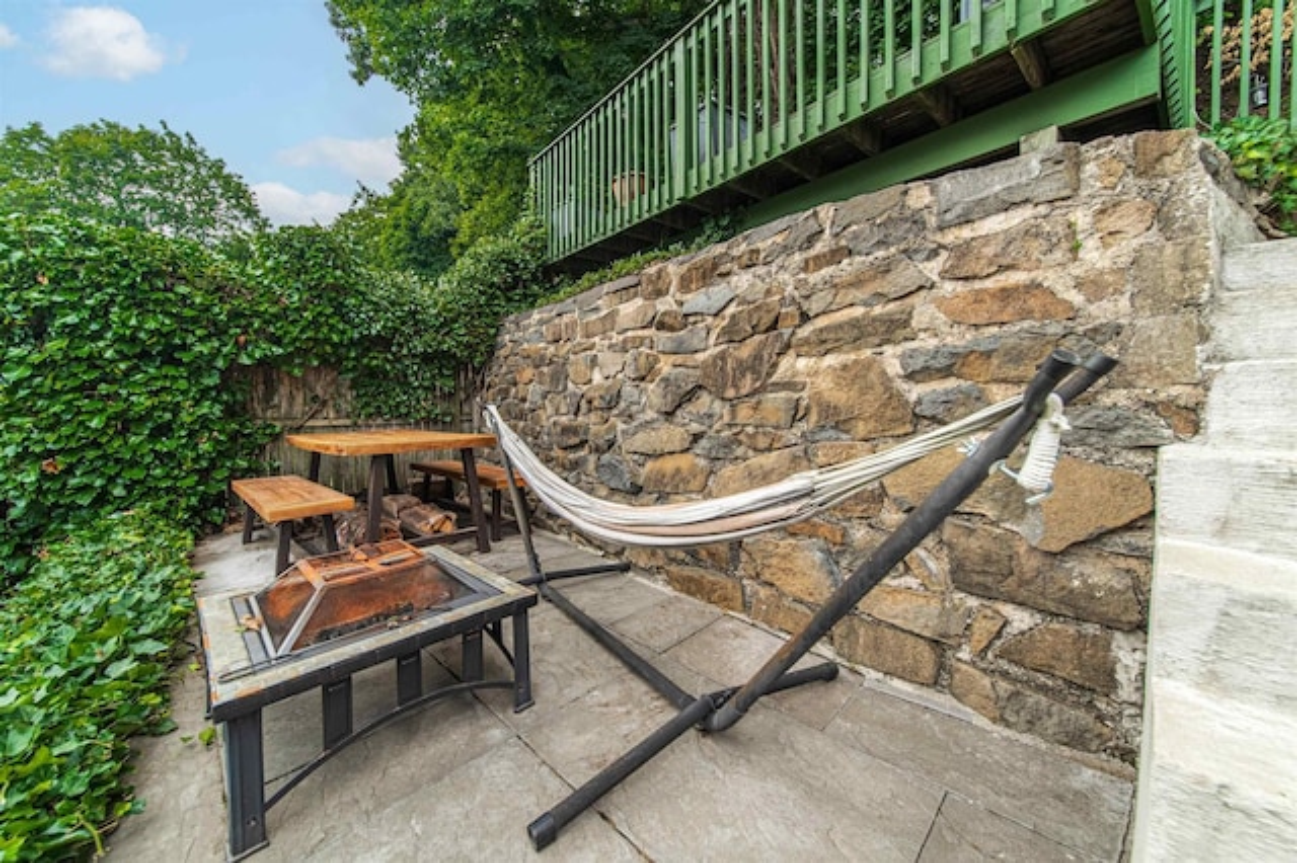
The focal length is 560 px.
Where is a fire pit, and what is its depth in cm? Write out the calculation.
Position in the image: (349, 596)
Opposite edges: (242, 620), (467, 582)
Size in pixels = sqrt((467 - 242)^2 + (620 - 582)^2) = 228 px
Actual size ≈ 64.8 cm
Distance from the camera = focal length * actual size / size in pixels = 560 * 64.8 / 228 = 159.2 cm
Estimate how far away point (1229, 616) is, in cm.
89.8
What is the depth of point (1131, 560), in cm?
140.6
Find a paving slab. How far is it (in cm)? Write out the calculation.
Position in the image: (994, 770)
Opposite edges: (844, 710), (1123, 823)
Size in pixels = sqrt((1123 - 844)^2 + (823 - 710)^2) = 301 px
Actual size ≈ 77.0 cm
Distance from the camera = focal length * actual size / size in pixels = 560 * 77.0 / 301 = 143.3 cm
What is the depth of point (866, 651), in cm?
185.1
